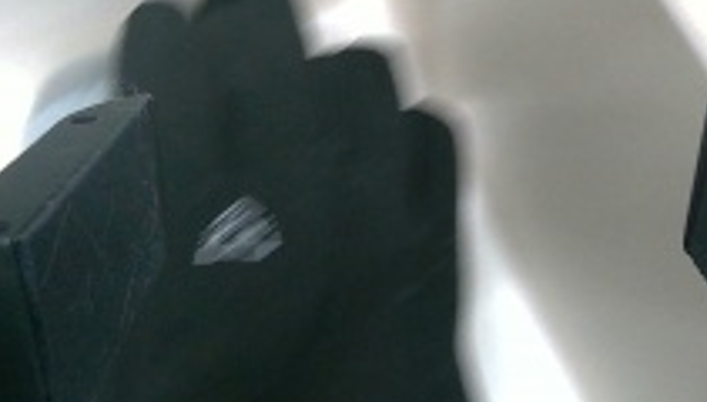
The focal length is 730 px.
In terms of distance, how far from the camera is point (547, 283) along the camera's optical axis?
0.238 meters

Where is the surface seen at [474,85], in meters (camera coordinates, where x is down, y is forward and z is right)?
(-0.040, 0.249, 0.042)

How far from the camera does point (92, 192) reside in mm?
82

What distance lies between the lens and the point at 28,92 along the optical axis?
0.827ft

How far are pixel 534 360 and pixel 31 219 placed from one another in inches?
7.68

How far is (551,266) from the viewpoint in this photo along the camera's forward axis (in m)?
0.237

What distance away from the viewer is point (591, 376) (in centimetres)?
23.0

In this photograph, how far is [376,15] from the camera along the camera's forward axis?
0.912ft

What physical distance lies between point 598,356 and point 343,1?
157 mm

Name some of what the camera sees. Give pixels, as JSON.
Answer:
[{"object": "blurred glove", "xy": [289, 340]}]

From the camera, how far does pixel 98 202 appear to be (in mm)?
85

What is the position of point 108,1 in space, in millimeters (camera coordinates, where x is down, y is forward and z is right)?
(-66, 239, -81)

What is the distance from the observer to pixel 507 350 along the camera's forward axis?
23.8cm

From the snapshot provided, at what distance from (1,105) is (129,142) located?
18.5 centimetres
